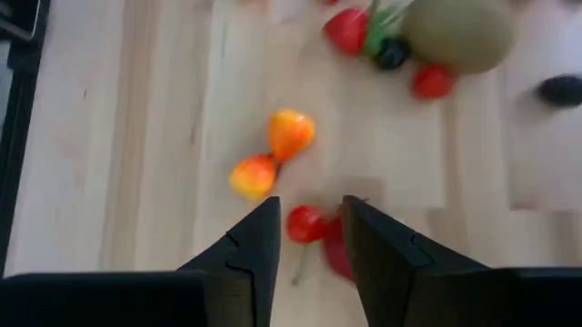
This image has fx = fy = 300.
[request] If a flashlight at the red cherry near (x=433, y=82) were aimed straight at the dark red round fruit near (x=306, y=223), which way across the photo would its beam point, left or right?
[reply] Left
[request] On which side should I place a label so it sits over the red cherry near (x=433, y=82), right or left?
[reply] Right
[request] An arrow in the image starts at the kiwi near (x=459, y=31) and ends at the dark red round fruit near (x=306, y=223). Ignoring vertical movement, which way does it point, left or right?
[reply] Left
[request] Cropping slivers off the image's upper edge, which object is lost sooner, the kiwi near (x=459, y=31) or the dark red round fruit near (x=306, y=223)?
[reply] The kiwi
